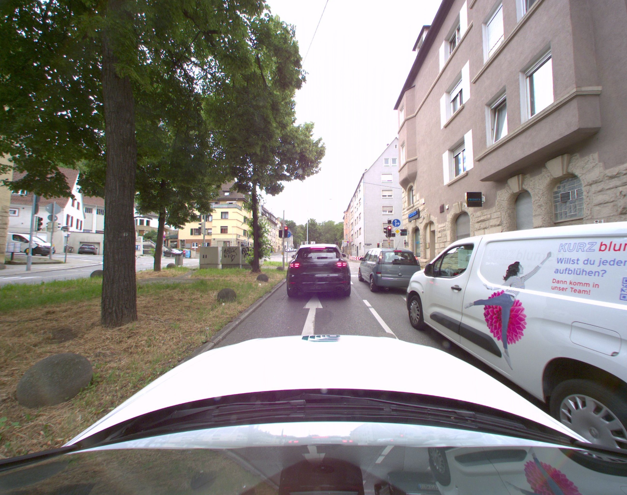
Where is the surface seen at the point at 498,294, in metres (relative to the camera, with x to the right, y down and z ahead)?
(1.92, 0.51, 2.49)

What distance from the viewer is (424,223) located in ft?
51.3

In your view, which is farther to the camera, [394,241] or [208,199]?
[394,241]

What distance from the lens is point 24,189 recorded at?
427 centimetres

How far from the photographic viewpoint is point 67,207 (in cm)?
3402

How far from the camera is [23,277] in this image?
1106cm

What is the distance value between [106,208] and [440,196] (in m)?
14.4

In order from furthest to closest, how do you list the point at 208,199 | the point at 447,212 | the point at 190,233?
1. the point at 190,233
2. the point at 447,212
3. the point at 208,199

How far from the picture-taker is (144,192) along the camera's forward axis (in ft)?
35.4

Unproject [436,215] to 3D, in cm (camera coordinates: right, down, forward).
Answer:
(707, -181, 1398)

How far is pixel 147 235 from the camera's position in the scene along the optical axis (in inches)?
2254

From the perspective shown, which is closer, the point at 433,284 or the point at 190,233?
the point at 433,284

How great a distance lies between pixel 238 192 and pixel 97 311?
267 inches

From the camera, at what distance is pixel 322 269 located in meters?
6.75

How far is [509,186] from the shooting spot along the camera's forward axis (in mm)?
8459

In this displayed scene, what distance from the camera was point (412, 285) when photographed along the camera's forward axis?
4.71 meters

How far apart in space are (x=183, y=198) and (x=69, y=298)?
21.7 feet

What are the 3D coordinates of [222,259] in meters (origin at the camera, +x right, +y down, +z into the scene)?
(-5.84, 0.82, 14.32)

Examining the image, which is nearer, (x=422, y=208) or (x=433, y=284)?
(x=433, y=284)

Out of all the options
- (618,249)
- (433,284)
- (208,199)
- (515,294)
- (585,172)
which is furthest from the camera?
(208,199)

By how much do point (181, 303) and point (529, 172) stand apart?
1088 cm

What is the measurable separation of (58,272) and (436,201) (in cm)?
2195

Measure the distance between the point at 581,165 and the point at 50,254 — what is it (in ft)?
106
